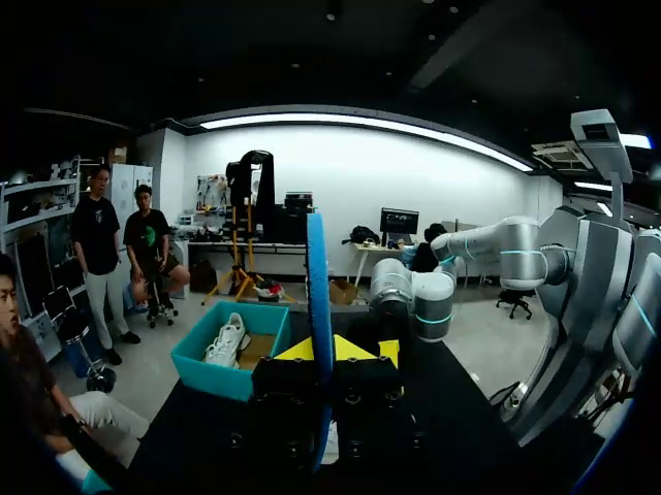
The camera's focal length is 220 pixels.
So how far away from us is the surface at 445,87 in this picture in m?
2.10 m
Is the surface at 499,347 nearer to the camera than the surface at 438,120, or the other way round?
the surface at 499,347
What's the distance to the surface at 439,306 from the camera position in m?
0.45 m
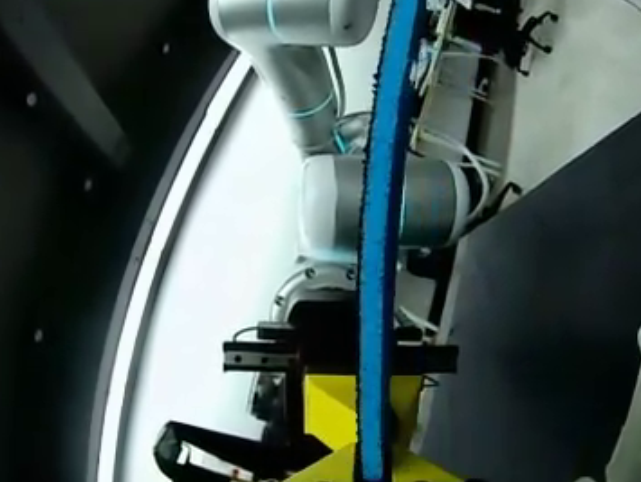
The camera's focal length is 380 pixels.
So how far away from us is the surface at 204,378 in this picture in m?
2.90 m
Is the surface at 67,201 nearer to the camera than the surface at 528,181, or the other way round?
the surface at 528,181
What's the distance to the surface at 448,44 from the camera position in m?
3.40 m
